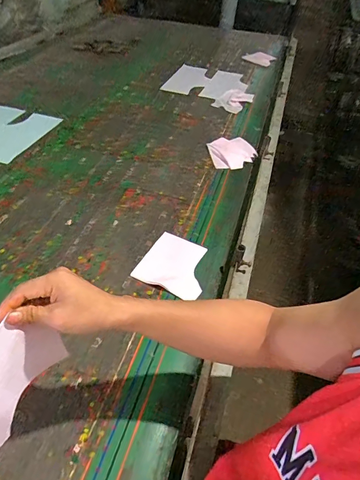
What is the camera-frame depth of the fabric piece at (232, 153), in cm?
111.9
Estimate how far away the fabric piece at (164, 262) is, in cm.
77.1
